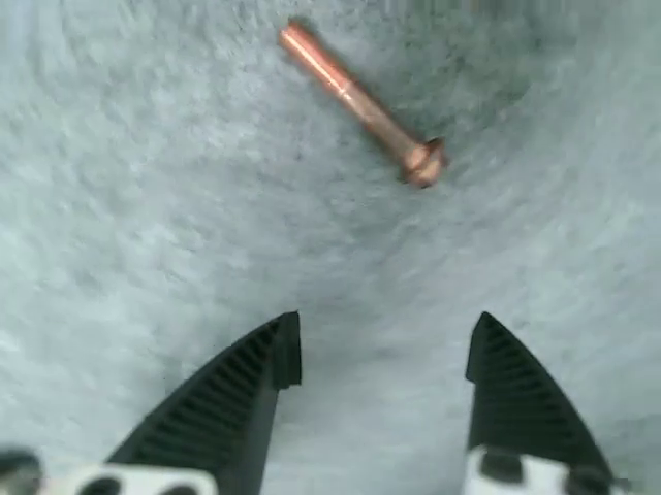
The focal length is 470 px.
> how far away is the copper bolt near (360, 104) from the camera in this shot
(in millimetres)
Roughly 170 mm from the viewpoint.
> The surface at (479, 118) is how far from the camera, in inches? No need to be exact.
That's 7 in.
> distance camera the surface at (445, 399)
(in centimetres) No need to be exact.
I'd say 23 cm.
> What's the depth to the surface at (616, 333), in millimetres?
Roughly 218 mm from the viewpoint.
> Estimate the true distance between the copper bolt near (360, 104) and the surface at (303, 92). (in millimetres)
That's roughly 22 mm.
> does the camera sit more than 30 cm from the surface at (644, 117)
nope
